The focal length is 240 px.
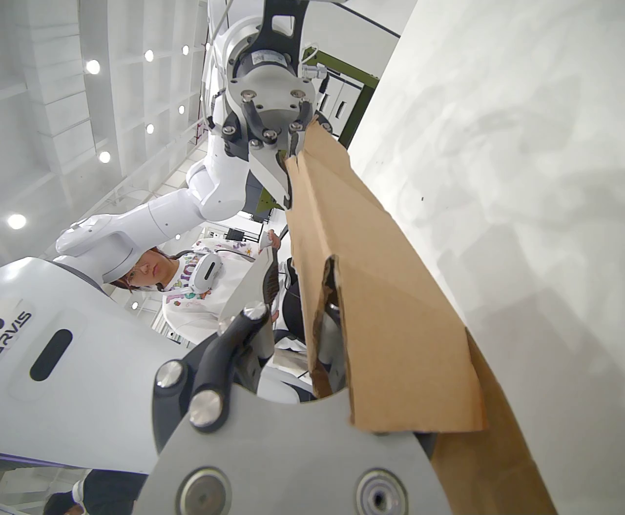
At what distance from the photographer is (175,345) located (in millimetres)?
444

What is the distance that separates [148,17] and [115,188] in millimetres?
2997

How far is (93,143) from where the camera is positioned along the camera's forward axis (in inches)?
155.37

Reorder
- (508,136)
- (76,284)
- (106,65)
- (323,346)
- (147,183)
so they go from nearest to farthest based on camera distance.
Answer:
(323,346)
(508,136)
(76,284)
(106,65)
(147,183)

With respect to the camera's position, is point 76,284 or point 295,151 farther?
point 76,284

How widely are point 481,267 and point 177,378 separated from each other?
211 mm

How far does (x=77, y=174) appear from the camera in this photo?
373.5cm

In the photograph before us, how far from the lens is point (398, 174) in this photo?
33.2 cm

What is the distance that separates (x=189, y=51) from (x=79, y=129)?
110.13 inches

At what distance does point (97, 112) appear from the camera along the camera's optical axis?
3784 mm

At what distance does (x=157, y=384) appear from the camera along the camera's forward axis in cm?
6.3

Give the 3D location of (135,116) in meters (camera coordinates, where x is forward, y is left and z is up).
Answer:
(4.290, 3.369, 2.410)

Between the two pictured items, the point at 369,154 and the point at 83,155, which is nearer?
the point at 369,154

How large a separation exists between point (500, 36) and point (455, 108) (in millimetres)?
72

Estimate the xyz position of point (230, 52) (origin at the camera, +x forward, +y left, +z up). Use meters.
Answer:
(0.202, 0.072, 0.170)

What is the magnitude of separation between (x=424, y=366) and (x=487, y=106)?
0.815ft

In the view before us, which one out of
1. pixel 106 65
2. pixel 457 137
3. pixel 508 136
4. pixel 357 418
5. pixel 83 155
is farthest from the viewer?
pixel 83 155

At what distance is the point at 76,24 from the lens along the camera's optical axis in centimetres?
285.6

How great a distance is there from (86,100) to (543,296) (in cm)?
570.1

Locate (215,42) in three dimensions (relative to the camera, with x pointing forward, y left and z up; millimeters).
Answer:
(233, 100, 208)

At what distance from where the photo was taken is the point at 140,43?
3.682 m

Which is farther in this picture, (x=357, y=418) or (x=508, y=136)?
(x=508, y=136)

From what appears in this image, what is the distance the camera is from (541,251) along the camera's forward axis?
14.0cm
